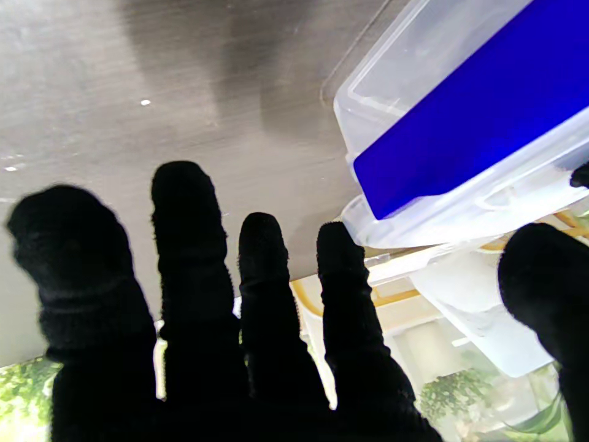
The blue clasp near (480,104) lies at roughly 9 centimeters from the camera.
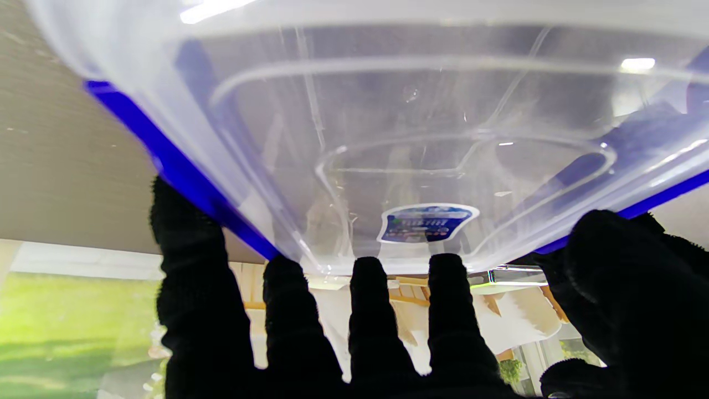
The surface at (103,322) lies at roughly 38 centimeters from the camera.
